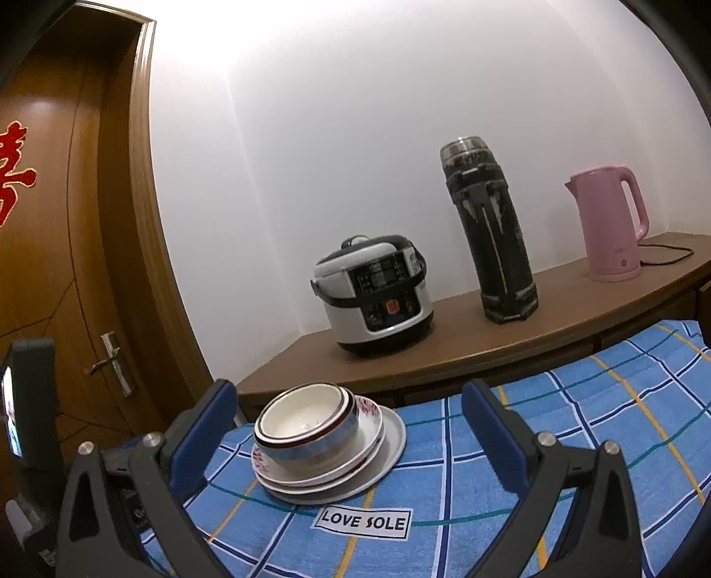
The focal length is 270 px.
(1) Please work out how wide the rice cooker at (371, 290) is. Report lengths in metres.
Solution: approx. 0.201 m
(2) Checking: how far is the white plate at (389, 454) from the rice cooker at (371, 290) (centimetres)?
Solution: approx. 26.7 cm
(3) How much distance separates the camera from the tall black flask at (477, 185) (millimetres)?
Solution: approx. 370 mm
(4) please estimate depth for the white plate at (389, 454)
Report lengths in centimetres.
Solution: approx. 28.1 cm
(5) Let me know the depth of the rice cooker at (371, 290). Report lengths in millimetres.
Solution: approx. 459 mm
